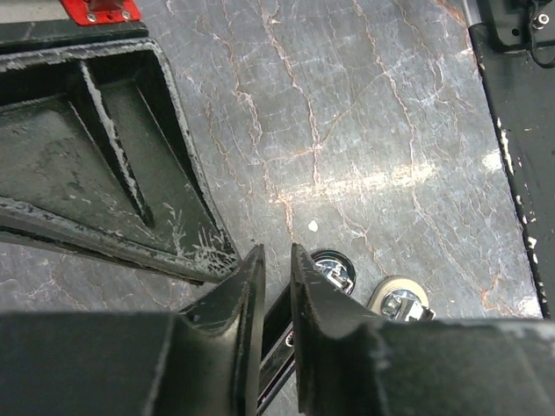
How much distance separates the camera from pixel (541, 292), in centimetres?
24.0 centimeters
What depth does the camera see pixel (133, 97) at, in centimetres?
11.0 centimeters
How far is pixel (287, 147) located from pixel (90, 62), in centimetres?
16.6 centimeters
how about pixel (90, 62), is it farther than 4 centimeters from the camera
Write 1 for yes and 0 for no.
1
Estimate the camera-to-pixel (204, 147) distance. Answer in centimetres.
24.3 centimeters
